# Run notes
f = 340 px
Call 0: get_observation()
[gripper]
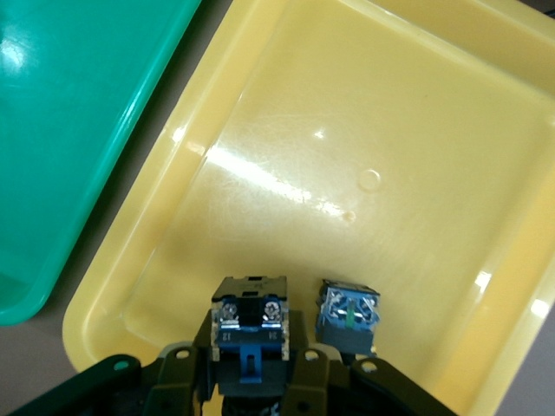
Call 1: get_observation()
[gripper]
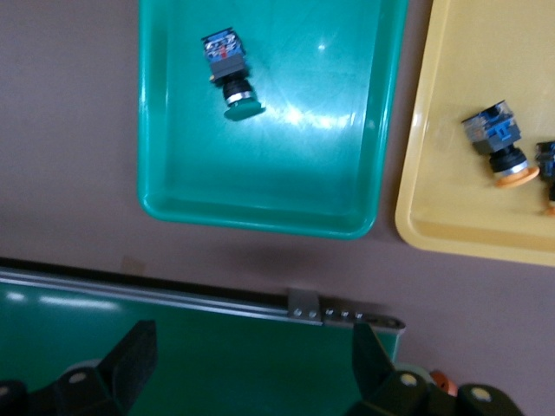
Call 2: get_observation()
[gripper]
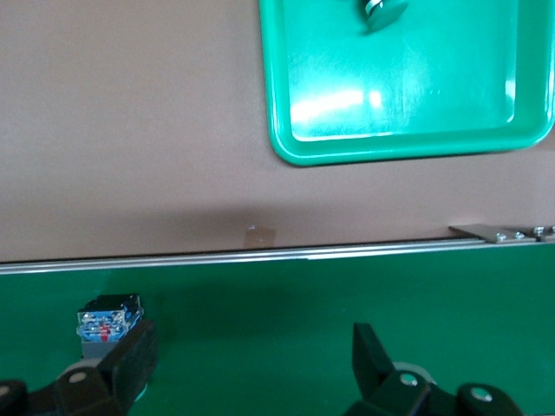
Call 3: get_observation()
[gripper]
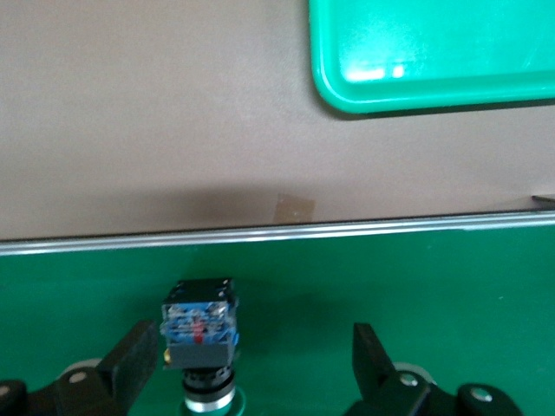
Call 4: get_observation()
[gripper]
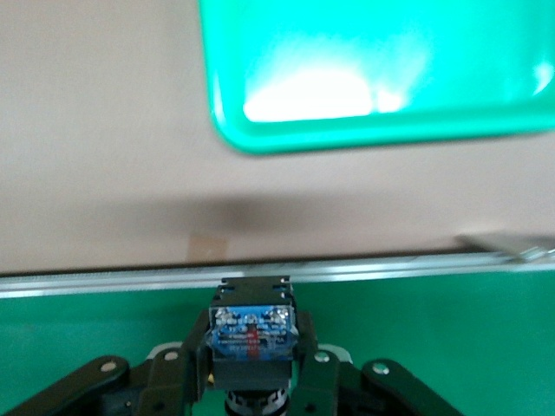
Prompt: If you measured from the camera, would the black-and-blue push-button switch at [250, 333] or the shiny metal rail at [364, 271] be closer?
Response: black-and-blue push-button switch

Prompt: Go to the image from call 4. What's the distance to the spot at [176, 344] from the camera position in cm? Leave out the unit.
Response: 14.0

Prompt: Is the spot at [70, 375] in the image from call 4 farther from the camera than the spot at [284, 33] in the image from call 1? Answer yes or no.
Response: no

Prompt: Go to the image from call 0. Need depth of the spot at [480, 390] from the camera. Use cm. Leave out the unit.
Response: 21.3

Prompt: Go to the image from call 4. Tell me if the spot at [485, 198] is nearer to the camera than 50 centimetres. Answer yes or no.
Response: yes

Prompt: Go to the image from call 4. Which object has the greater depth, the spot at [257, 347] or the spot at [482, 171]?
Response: spot at [482, 171]

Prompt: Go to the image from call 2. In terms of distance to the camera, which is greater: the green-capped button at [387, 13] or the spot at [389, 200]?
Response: spot at [389, 200]

